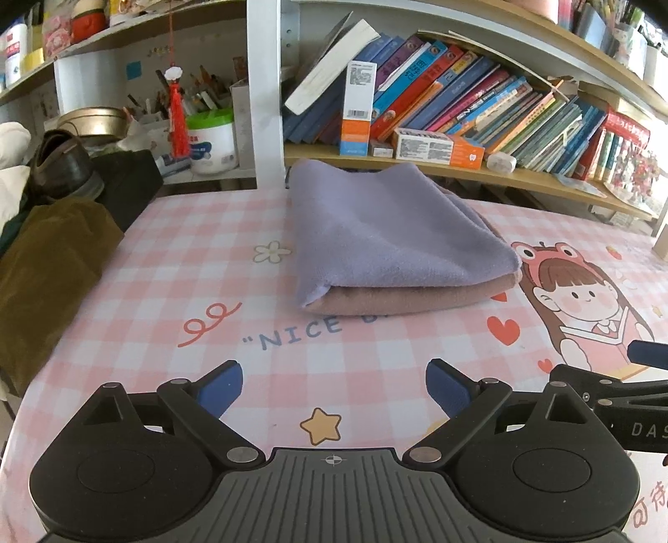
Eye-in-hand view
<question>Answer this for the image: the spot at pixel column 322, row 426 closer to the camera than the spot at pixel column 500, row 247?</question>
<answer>yes</answer>
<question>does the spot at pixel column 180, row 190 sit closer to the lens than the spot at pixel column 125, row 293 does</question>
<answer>no</answer>
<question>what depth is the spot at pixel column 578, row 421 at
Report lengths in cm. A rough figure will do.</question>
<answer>Roughly 6 cm from the viewpoint.</answer>
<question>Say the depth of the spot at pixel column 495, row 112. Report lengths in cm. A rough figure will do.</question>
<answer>I'd estimate 43 cm.</answer>
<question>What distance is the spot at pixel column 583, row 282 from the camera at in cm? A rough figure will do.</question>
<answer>The camera is 30 cm from the spot at pixel column 583, row 282.</answer>
